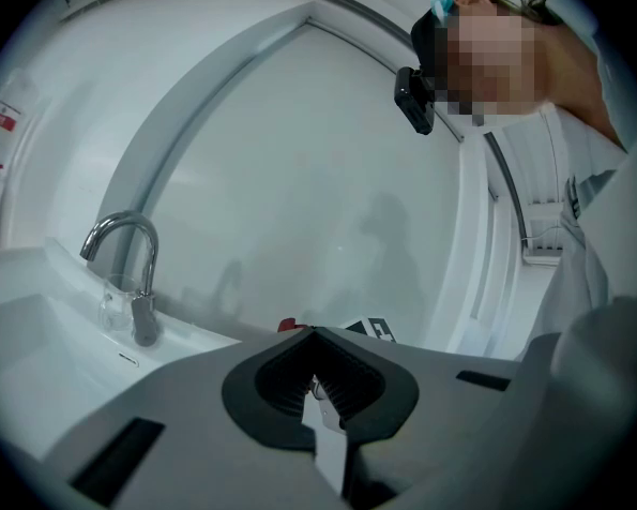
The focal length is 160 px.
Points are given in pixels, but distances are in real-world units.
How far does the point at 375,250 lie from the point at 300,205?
372 millimetres

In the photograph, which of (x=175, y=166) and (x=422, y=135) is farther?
(x=422, y=135)

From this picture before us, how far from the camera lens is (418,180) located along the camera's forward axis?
31.26 inches

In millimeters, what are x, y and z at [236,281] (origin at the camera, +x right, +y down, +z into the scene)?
(-267, 86, 484)

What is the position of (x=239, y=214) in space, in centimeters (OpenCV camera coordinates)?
(-25.6, -13.0, 48.1)

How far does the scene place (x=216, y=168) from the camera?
44.4cm

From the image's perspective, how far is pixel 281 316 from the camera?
54.3 cm

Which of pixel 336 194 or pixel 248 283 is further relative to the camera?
pixel 336 194

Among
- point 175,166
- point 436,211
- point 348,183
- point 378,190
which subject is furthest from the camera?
point 436,211

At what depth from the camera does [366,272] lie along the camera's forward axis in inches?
26.44

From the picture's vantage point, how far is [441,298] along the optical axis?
0.94 meters

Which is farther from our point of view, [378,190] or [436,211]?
[436,211]

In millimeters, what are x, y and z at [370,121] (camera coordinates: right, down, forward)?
(274, -679, 665)

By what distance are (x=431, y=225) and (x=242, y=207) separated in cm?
99.8

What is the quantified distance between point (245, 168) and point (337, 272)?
504mm

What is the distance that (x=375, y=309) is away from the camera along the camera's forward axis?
0.70m

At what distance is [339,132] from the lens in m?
0.60

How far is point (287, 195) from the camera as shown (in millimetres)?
536

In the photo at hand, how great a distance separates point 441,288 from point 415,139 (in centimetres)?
98.1

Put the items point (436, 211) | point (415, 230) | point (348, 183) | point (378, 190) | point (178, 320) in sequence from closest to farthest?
point (178, 320) → point (348, 183) → point (378, 190) → point (415, 230) → point (436, 211)

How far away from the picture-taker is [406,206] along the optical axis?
75.5 centimetres

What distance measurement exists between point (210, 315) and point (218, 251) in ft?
0.71

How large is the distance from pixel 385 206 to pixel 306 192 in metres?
0.38
